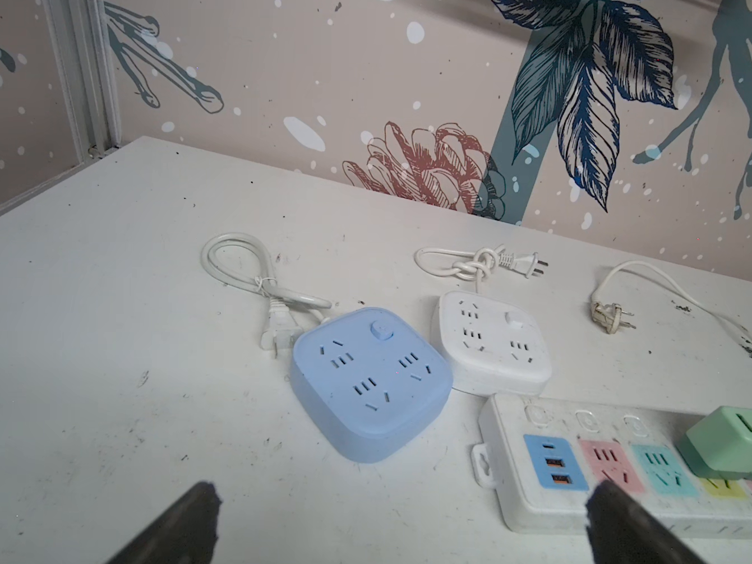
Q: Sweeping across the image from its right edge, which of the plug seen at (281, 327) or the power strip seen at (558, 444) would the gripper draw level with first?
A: the power strip
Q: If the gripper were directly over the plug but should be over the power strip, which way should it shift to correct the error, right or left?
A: right
